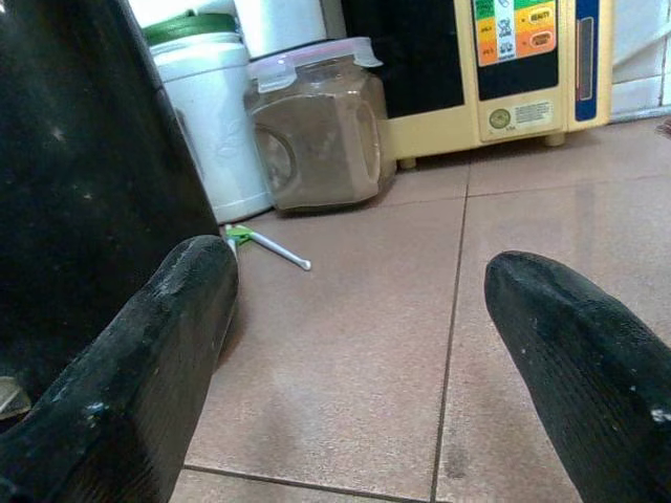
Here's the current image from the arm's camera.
What's the camera-distance offset of pixel column 657, row 43 beyond pixel column 387, row 351? Give it in m.
=> 0.29
Please determine whether pixel column 627, row 169 is closer to the camera than pixel column 482, row 395. Write 1 for yes and 0 for no.
=> 0
What distance is there between pixel column 482, row 395 and pixel column 657, row 43? Give it in m.
=> 0.55
What's the camera's distance to pixel column 286, row 240? Give it in m.
=> 0.37
Which one is less deep in the scene, pixel column 346, row 416 or pixel column 482, row 44?
=> pixel column 346, row 416
how far between pixel column 346, row 416 and pixel column 387, row 351
Give it in m.
=> 0.04
